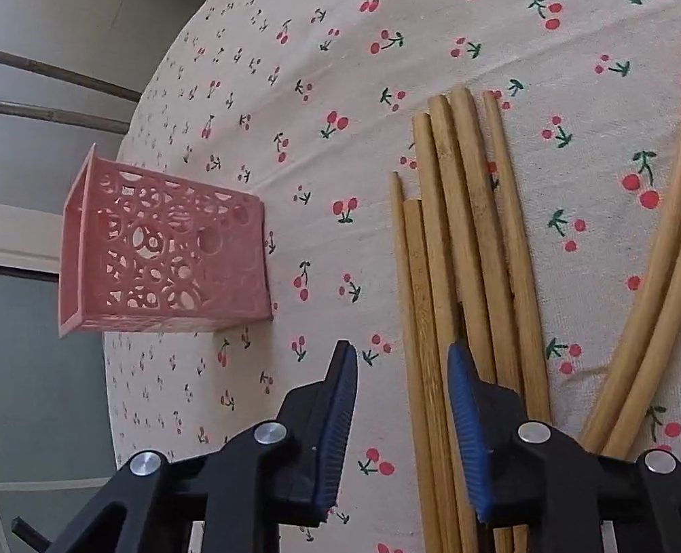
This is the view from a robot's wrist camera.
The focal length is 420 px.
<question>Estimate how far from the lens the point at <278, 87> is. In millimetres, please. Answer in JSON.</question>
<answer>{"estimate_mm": 219}</answer>
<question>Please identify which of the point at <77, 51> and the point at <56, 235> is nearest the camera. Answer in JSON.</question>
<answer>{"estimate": "point at <56, 235>"}</answer>
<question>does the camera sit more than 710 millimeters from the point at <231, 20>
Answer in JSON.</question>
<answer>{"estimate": false}</answer>
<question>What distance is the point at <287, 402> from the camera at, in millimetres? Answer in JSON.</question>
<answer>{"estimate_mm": 100}</answer>
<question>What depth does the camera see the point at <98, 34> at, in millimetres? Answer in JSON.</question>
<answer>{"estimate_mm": 635}</answer>
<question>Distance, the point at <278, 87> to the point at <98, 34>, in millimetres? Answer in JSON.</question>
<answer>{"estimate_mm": 725}</answer>
